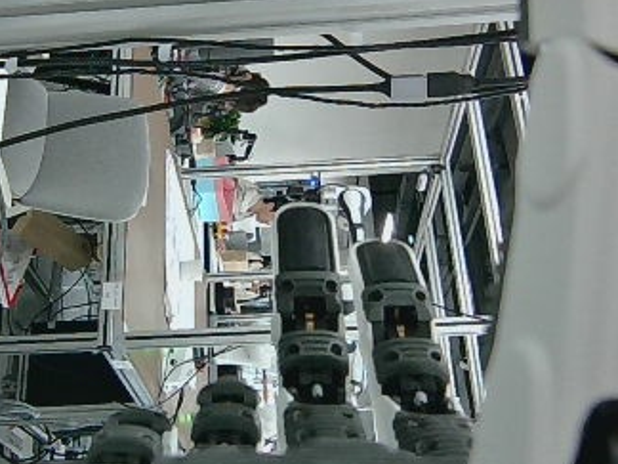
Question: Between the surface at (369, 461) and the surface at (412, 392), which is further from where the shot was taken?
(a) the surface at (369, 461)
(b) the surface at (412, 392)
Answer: b

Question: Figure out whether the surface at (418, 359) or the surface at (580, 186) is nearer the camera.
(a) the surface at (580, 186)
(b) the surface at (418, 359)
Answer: a

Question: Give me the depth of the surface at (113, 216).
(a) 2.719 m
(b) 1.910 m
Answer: b

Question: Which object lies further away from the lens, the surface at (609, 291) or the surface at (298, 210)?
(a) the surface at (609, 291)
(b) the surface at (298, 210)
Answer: b

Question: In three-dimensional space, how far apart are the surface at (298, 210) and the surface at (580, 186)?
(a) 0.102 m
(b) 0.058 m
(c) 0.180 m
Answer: c

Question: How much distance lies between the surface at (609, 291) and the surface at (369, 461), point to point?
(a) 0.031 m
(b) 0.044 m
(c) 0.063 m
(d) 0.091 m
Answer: b

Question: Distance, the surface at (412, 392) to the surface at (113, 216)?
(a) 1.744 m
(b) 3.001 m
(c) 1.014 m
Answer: a

